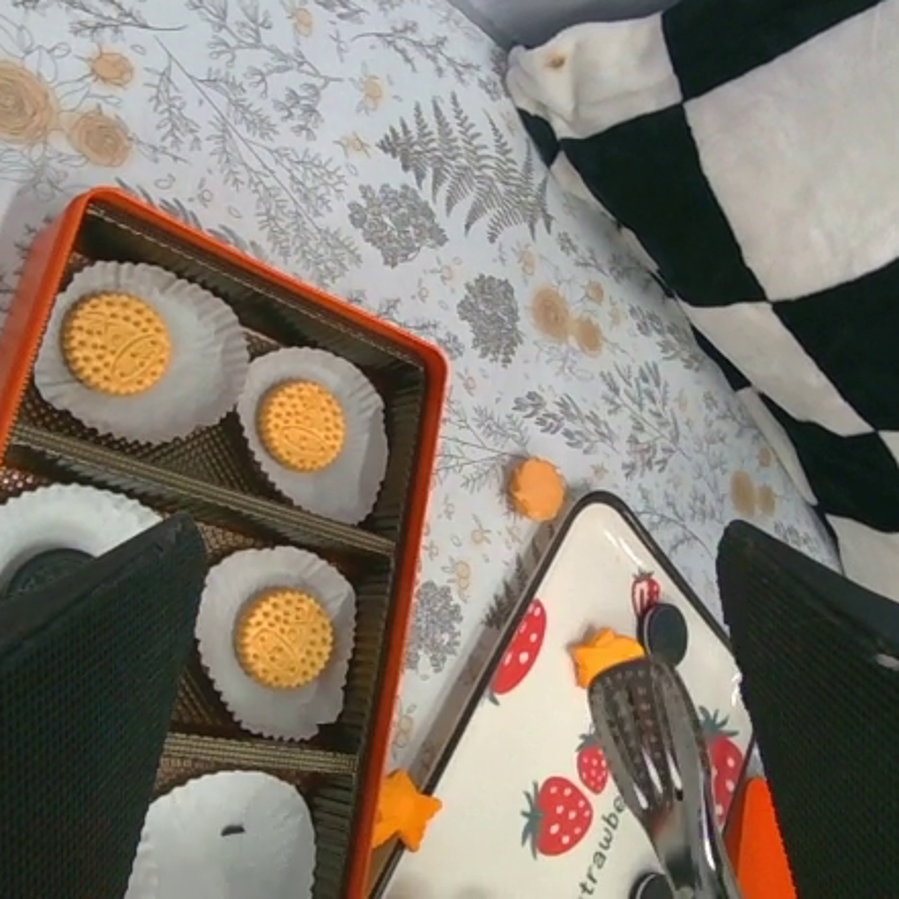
**With respect to the golden round cookie at (282,622), does a leftward slide of the gripper in the camera image move it toward it or away from it?
(1) toward it
(2) away from it**
1

**If the golden round cookie at (282,622) were slid left in the camera's view with the gripper held still, would the two get closer?
(1) yes
(2) no**
2

**To lose sight of the orange box at (29,449) as quickly as possible by panning, which way should the camera go, right or left?
(1) right
(2) left**
1

